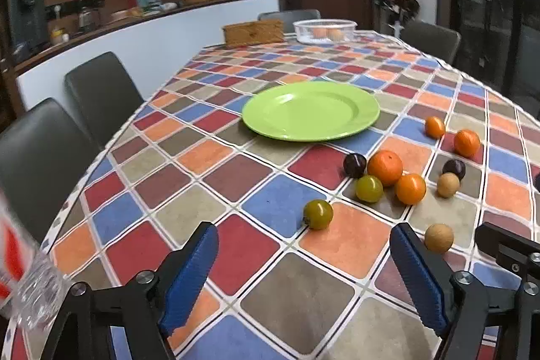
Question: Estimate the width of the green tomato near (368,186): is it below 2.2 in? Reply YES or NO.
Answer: YES

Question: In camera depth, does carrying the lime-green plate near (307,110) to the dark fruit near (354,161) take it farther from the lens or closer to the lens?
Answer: closer

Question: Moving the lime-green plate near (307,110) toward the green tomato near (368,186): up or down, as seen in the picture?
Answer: down

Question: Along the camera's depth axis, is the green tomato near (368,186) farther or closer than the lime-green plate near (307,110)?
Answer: closer

